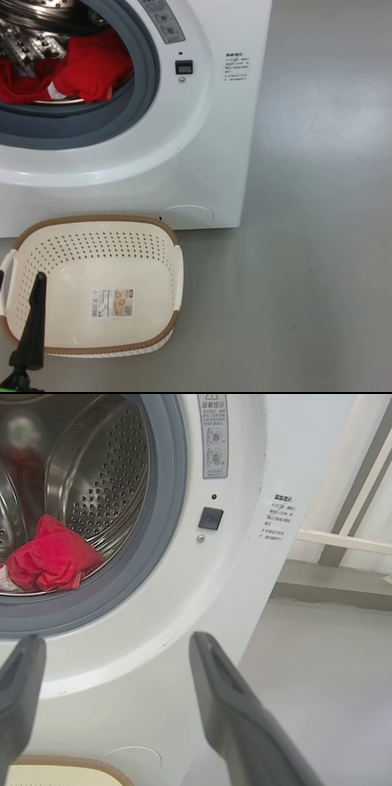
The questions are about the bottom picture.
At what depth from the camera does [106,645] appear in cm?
43.0

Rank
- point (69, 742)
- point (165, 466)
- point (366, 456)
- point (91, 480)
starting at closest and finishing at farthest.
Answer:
point (165, 466), point (69, 742), point (91, 480), point (366, 456)

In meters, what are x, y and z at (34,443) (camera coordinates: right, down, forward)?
(-0.267, -0.248, 0.582)

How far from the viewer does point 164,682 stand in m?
0.467

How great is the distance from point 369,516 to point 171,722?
1.428 meters

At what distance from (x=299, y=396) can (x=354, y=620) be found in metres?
1.194

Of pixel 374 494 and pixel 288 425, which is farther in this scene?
pixel 374 494

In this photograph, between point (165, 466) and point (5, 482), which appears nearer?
point (165, 466)

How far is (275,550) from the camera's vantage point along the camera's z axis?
1.360 ft

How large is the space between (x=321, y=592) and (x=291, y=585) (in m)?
0.131

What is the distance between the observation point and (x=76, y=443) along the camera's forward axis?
0.611 meters

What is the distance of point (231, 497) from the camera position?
38.3 cm

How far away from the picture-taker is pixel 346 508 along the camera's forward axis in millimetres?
1599

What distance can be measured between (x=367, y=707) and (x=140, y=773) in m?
0.660

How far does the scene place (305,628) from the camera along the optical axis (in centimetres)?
126.9

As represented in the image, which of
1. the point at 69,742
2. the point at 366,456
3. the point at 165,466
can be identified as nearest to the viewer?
the point at 165,466

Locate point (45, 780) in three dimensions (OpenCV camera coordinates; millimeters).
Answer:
(-191, 247, 454)

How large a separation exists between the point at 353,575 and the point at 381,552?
0.534 feet

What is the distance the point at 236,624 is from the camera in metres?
0.452

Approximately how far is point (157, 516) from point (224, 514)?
7.0 cm

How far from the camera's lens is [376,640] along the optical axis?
52.81 inches

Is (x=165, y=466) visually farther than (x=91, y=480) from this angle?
No

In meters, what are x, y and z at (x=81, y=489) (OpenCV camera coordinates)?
(-0.206, -0.182, 0.650)
